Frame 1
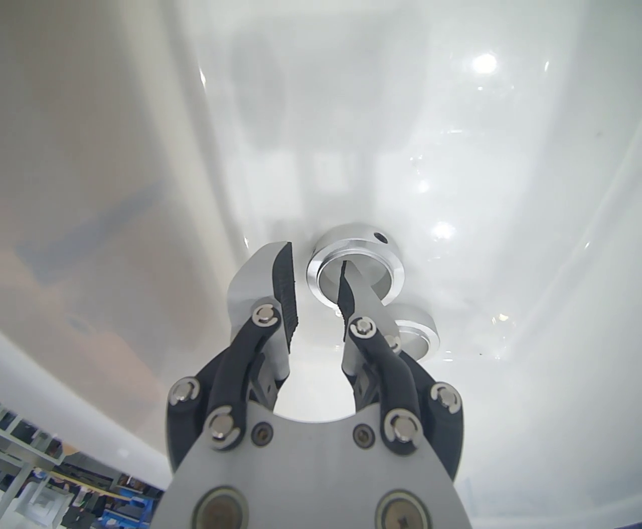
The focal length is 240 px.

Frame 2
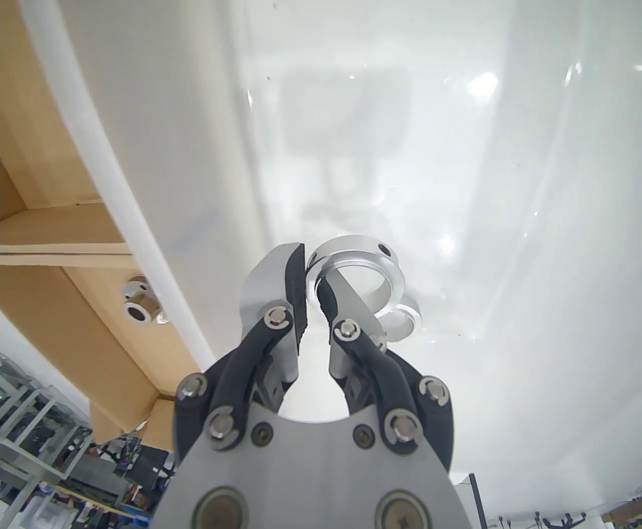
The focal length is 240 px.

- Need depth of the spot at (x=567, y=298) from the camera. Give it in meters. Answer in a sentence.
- Its depth is about 0.17 metres.
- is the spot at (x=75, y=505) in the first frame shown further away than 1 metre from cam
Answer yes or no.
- yes
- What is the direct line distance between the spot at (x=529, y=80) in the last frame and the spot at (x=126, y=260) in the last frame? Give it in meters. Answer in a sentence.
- The distance is about 0.23 metres.
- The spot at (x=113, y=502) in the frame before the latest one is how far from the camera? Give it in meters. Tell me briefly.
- Around 2.99 metres.
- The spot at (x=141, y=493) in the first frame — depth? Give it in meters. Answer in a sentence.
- It's about 2.63 metres away.
